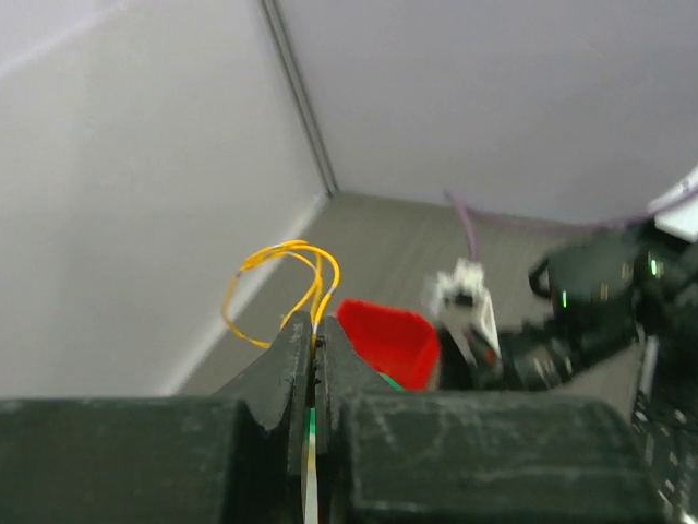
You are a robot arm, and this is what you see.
| more remote of the surface at <526, 334> and the surface at <394, 179> | the surface at <394, 179> |
| the surface at <550, 269> z distance from camera | 0.37 m |
| the surface at <279, 323> observed depth | 0.93 m |
| camera depth of the surface at <180, 154> | 0.83 m |
| the surface at <235, 290> range from camera | 1.00 m |
| the surface at <501, 140> range from camera | 0.91 m |
| Euclidean the surface at <180, 154>–the surface at <235, 290> | 0.31 m |
